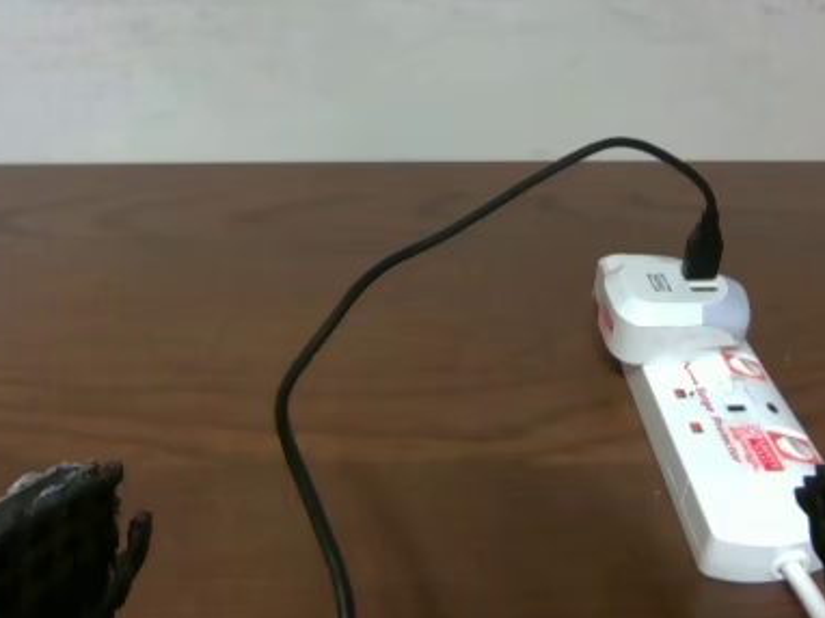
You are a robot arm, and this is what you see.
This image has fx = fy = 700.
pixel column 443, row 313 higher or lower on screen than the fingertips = higher
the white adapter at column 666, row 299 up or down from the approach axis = down
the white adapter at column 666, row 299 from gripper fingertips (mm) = 265
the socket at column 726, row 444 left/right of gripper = right
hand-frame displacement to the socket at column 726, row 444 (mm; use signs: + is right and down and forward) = [119, 124, 169]
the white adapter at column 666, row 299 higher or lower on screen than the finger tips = higher
